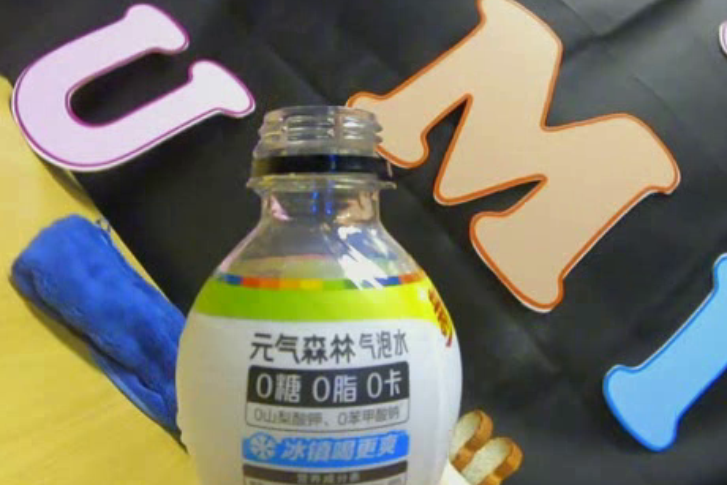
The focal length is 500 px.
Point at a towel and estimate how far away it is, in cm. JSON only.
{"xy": [73, 275], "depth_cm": 37.0}
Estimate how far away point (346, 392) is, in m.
0.079
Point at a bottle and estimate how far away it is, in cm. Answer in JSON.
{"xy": [318, 365], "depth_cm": 8.0}
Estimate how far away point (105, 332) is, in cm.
37.3
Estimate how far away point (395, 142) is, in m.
0.630
